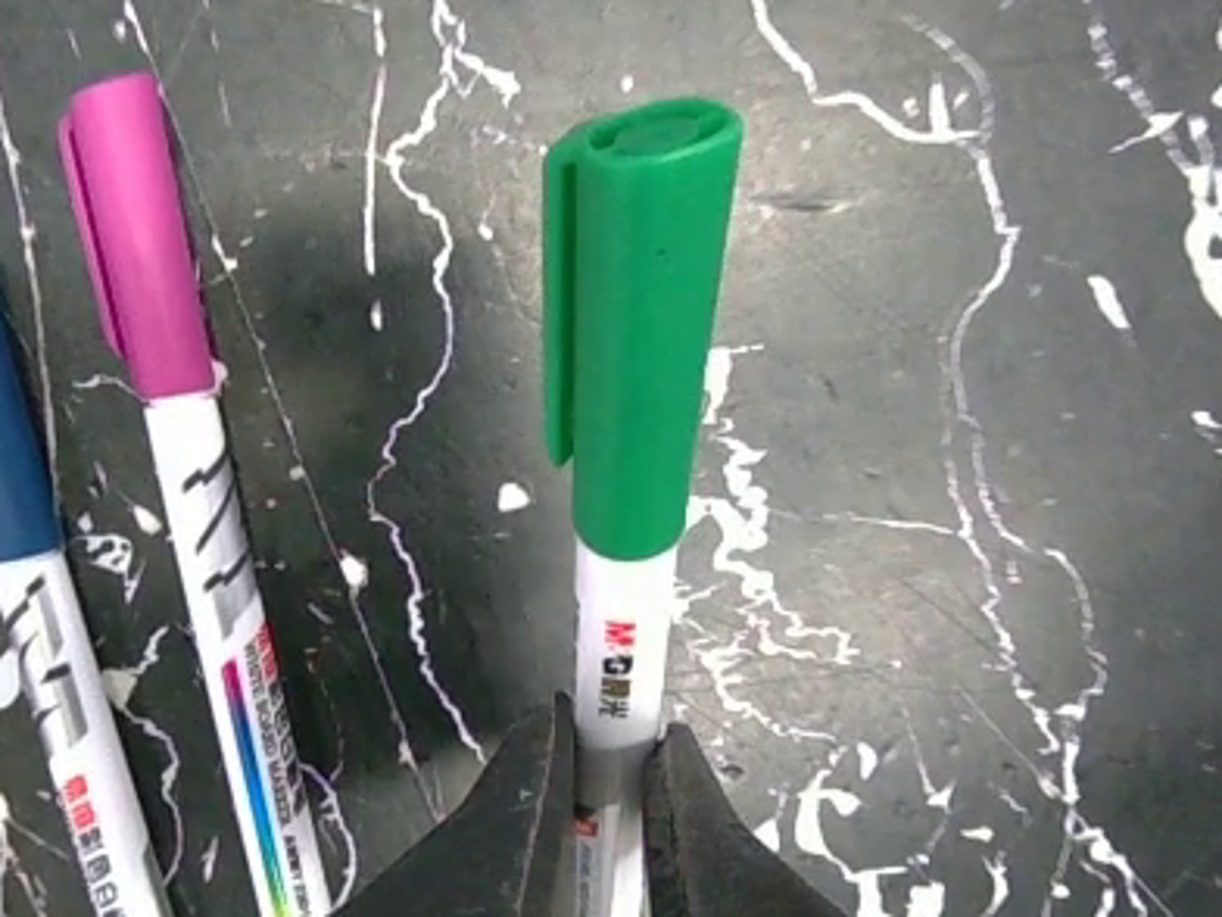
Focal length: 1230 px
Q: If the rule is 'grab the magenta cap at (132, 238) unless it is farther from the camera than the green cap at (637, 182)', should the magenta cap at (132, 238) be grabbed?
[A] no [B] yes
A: [A]
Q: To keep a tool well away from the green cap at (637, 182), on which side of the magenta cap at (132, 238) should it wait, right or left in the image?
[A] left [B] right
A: [A]
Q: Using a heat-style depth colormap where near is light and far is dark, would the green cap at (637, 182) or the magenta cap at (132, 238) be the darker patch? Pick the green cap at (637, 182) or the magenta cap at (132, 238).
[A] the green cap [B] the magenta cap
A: [B]
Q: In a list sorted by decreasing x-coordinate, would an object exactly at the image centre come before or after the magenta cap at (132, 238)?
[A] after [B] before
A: [B]
